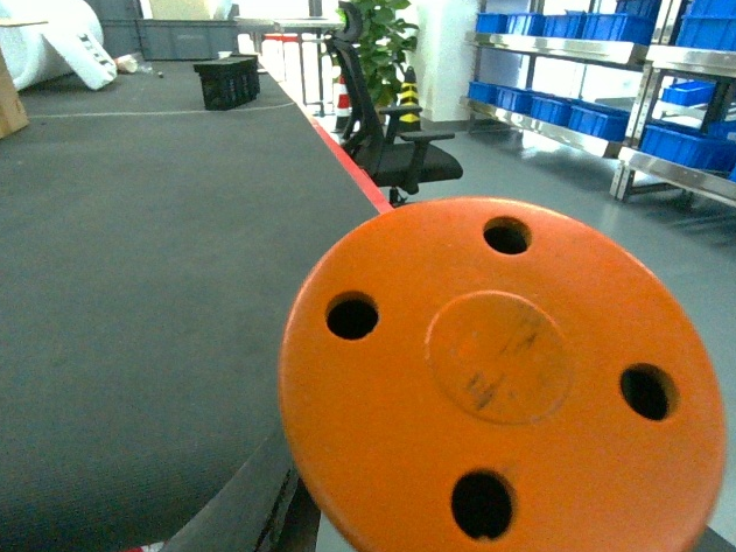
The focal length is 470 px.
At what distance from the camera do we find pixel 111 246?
645 millimetres

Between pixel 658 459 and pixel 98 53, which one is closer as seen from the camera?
pixel 658 459

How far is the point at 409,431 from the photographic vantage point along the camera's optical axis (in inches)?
2.72

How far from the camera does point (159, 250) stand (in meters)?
0.638

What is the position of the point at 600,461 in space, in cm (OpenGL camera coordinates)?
(3.3, -2.6, -6.5)

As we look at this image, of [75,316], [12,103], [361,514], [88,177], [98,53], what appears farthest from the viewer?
[98,53]

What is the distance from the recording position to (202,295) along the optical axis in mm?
534

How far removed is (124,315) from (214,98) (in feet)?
3.745

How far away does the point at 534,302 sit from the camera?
77 mm

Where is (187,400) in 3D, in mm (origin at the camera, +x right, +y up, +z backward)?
(-152, -105, -394)

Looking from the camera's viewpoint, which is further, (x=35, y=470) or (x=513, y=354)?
(x=35, y=470)

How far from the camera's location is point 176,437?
0.362m

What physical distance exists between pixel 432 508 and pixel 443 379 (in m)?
0.018

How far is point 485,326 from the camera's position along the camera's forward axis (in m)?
0.075

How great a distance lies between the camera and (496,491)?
0.067 metres

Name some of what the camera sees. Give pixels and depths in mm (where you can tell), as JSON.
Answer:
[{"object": "blue shelf containers", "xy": [579, 111]}, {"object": "orange cap", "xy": [497, 370], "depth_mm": 72}]

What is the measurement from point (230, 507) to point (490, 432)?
4.2 cm

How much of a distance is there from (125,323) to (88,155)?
720 millimetres
